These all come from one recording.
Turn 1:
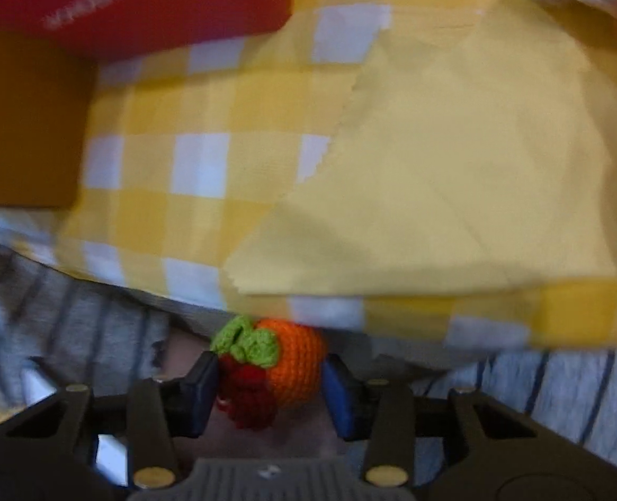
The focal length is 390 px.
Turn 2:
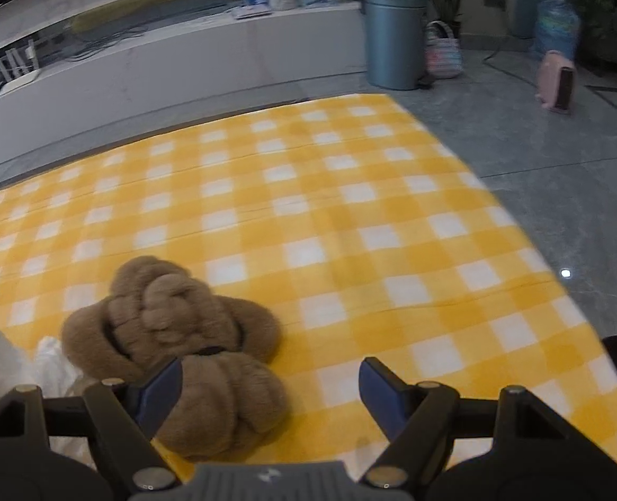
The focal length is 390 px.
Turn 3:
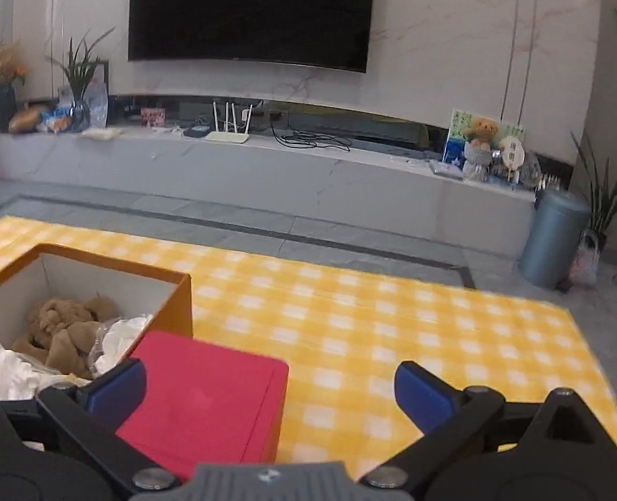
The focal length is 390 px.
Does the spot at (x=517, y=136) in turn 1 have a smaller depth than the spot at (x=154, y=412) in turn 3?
Yes.
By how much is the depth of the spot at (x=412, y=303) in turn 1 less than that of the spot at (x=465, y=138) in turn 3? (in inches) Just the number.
59.6
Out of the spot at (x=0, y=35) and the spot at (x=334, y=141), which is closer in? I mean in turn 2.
spot at (x=334, y=141)
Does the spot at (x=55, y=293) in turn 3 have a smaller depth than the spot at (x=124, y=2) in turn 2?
Yes.
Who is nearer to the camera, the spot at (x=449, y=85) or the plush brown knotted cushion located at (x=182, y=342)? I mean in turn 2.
plush brown knotted cushion located at (x=182, y=342)
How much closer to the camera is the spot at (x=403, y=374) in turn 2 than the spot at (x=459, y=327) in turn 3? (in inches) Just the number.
11.7
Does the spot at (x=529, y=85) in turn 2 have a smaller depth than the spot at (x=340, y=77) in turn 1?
No.
